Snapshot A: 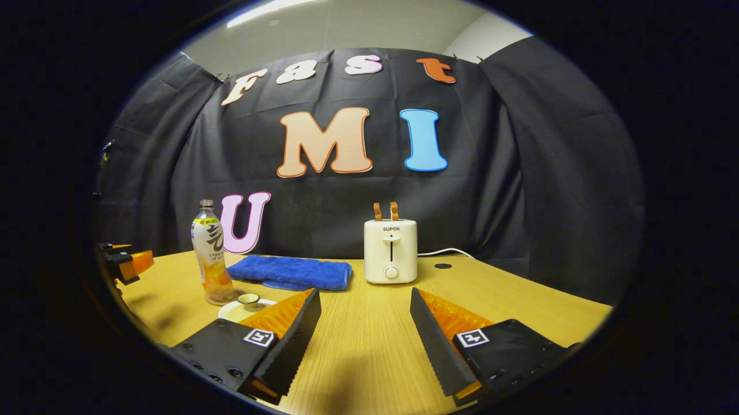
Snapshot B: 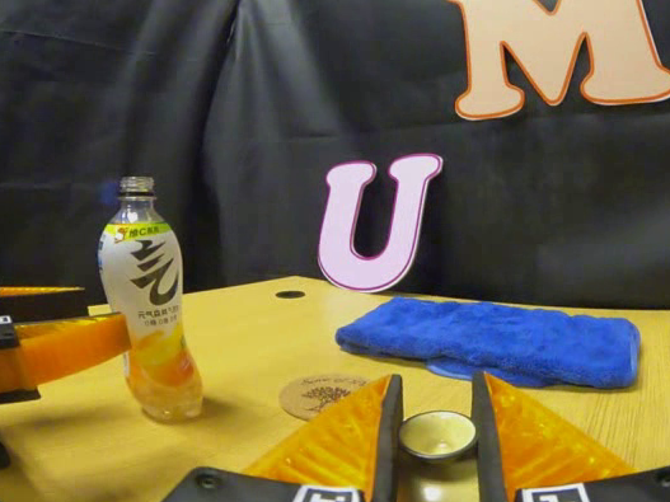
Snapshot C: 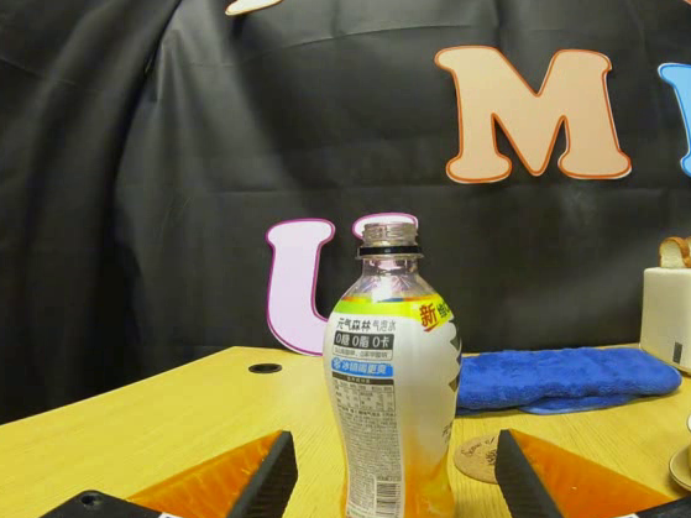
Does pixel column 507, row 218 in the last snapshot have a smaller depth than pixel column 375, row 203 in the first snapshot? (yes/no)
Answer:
No
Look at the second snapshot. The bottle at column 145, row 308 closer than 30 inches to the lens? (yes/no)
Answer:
Yes
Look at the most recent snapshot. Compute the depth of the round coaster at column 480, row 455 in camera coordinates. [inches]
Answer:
10.3 inches
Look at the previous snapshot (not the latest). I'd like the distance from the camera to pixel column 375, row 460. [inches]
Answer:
3.7 inches
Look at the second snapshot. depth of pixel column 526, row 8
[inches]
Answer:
20.3 inches
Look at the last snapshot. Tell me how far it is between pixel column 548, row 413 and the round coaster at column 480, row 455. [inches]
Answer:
4.6 inches
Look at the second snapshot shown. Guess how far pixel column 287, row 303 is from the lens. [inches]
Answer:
28.5 inches
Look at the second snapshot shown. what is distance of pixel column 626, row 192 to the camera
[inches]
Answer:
19.6 inches
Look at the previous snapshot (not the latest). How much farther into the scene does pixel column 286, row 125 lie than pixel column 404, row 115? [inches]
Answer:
7.3 inches
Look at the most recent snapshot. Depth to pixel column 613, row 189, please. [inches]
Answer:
22.4 inches
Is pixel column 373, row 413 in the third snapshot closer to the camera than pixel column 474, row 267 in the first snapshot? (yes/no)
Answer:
Yes
